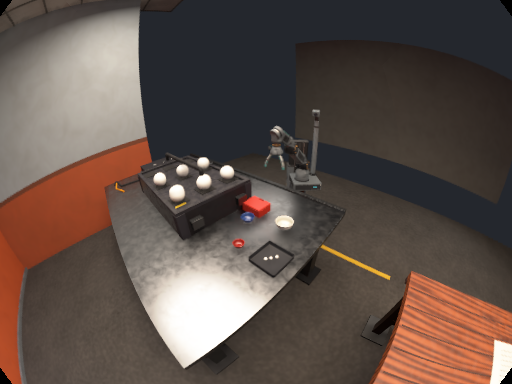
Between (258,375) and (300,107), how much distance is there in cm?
811.3

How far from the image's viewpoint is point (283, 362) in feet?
3.498

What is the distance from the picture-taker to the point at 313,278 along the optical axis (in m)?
1.811

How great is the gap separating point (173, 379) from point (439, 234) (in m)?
4.151

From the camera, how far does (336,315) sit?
1.409 m

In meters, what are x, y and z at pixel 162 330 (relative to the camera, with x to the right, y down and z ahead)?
(-0.442, 0.655, 0.636)

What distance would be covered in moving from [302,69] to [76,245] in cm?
876.7

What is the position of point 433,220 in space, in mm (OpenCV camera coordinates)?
(3430, 551, 2426)

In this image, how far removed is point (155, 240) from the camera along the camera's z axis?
1198 mm

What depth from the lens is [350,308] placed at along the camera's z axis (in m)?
1.447

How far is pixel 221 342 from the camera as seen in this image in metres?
0.624

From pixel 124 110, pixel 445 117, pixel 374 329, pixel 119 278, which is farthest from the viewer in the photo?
pixel 445 117

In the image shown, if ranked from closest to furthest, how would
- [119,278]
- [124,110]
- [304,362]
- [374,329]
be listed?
[304,362] < [374,329] < [119,278] < [124,110]

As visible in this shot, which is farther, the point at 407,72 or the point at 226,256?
the point at 407,72

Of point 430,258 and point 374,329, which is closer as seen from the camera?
point 374,329

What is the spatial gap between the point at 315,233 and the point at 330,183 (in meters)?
2.912

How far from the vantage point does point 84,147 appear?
77.25 inches

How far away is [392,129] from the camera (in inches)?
193.28

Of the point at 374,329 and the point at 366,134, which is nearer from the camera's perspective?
the point at 374,329

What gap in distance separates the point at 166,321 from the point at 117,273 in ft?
5.899

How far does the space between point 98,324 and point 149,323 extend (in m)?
0.675

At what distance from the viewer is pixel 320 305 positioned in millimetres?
1537

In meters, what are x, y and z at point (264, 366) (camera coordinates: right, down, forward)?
(0.069, 1.409, 1.043)
